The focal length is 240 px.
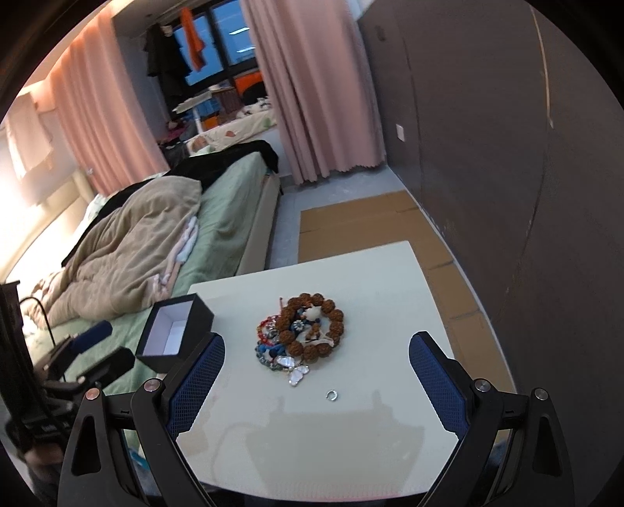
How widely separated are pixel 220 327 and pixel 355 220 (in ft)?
3.38

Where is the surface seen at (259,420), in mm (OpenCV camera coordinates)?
(-67, 181, 239)

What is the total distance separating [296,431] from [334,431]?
43 mm

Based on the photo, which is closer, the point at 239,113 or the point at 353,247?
the point at 353,247

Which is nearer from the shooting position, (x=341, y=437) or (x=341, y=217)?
(x=341, y=437)

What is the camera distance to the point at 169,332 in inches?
14.68

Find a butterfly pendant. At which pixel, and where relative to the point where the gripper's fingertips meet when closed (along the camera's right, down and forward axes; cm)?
(295,371), offset (-2.6, 9.0, 14.6)

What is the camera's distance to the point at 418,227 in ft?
3.57

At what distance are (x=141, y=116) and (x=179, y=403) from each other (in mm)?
2172

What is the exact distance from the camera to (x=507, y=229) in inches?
19.23

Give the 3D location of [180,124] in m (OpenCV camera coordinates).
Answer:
(-1.478, -1.573, 1.982)

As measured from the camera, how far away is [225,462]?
0.20 metres

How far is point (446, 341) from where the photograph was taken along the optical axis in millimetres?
245

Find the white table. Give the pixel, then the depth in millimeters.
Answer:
(390,281), 339 millimeters

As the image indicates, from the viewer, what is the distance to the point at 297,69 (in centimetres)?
112.7

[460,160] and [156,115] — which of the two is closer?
[460,160]

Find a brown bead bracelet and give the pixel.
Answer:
[332, 312]

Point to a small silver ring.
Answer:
[332, 395]

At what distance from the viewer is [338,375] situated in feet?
0.86

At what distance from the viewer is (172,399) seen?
0.198 feet

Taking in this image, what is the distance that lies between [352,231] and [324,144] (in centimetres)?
75.8
